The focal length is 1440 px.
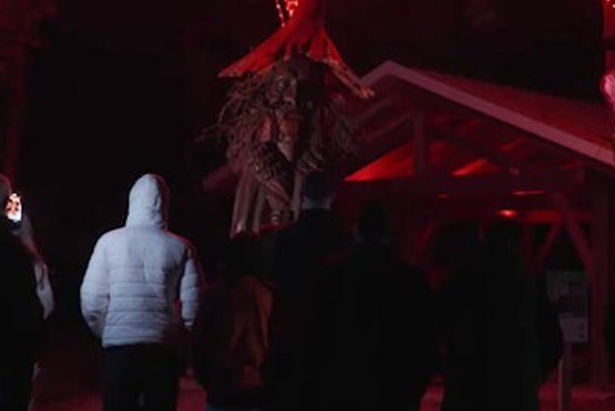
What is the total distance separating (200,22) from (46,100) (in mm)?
4053

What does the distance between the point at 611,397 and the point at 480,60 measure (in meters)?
14.1

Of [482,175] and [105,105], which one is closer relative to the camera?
[482,175]

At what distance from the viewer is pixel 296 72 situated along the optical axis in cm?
971

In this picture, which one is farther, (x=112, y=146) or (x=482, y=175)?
(x=112, y=146)

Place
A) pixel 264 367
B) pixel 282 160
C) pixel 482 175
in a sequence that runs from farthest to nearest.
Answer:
pixel 482 175, pixel 282 160, pixel 264 367

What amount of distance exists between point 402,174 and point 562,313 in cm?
1200

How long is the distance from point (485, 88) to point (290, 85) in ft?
42.8

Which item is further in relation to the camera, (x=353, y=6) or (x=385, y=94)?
(x=353, y=6)

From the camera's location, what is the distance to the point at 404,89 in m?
21.6

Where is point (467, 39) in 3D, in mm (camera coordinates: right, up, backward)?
(3490, 3642, -31369)

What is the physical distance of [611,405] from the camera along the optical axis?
17.7m

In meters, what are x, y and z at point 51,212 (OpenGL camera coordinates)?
(-5.81, -0.16, -32.55)

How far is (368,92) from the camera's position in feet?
33.2

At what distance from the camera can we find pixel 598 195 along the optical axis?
66.1 ft

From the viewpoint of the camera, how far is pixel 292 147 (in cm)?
959

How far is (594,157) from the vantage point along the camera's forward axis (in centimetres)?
1909

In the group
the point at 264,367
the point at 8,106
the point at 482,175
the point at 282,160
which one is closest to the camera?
the point at 264,367

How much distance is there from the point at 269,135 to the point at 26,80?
21.0 meters

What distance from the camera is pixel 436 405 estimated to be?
18.6m

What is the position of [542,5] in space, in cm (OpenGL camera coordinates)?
(471, 401, -2874)

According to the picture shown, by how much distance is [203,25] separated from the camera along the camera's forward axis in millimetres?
31988

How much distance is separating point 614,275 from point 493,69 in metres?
10.8
